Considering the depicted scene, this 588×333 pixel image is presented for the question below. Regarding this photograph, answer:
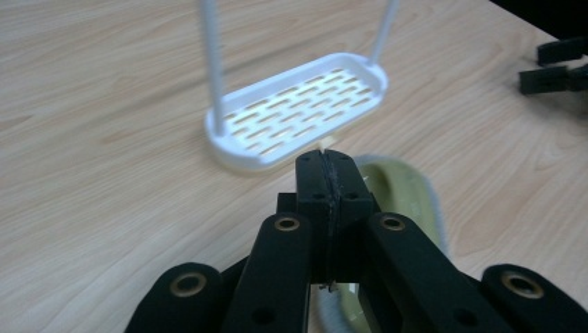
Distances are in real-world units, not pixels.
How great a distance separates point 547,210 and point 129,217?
317 mm

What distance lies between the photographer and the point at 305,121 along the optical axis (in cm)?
25.1

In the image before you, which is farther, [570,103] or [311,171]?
[570,103]

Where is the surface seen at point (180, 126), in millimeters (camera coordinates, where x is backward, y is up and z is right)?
(-248, 33, -93)

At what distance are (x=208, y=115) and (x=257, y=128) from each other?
0.04 metres

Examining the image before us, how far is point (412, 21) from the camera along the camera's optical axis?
385mm

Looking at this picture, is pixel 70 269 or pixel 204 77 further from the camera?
pixel 204 77

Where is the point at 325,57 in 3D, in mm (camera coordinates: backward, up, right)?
(-278, 101, 29)

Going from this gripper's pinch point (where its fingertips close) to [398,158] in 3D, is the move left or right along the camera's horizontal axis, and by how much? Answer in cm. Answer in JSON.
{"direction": "right", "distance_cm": 7.8}

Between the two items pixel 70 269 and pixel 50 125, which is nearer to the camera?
pixel 70 269

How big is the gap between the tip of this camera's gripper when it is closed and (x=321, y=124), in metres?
0.14

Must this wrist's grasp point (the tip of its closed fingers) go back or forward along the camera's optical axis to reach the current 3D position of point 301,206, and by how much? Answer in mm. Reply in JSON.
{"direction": "back", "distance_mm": 29}

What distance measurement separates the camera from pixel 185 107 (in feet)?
0.85

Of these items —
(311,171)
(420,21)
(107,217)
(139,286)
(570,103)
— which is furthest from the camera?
(420,21)

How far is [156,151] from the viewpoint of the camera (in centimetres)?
23.3

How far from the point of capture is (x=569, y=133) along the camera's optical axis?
297 mm

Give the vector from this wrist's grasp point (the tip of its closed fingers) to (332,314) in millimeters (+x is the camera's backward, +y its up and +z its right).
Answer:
(-62, -83, 12)

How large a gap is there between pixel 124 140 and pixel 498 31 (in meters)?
0.47

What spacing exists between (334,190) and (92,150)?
0.710ft

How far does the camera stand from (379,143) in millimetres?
261

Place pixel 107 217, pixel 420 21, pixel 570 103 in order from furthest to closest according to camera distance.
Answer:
pixel 420 21 > pixel 570 103 > pixel 107 217

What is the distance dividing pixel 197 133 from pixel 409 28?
29.6 centimetres

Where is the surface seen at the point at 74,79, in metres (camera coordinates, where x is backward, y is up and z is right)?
(-0.265, 0.077, -0.195)

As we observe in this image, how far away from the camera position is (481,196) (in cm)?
24.0

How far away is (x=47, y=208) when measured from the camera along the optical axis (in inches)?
7.84

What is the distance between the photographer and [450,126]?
0.28 meters

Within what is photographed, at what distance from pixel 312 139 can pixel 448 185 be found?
11.7cm
